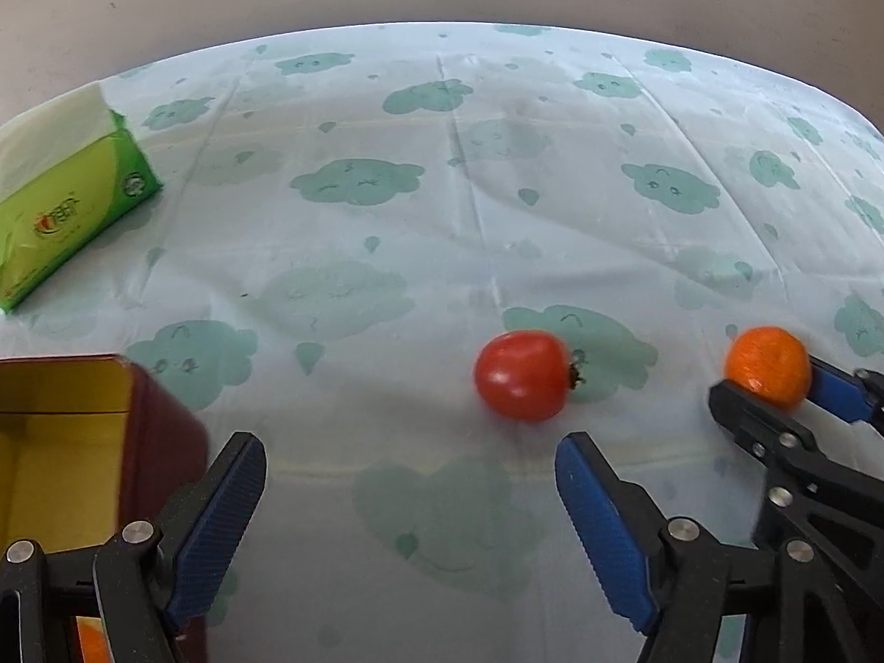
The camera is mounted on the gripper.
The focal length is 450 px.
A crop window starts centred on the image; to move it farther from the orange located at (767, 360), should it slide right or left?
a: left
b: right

a

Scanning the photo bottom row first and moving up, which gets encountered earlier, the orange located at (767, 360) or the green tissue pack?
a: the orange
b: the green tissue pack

a

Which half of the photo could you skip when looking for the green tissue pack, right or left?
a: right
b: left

a

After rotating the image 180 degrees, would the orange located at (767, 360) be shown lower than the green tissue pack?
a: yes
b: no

b

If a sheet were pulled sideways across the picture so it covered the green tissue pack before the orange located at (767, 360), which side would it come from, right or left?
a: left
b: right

a

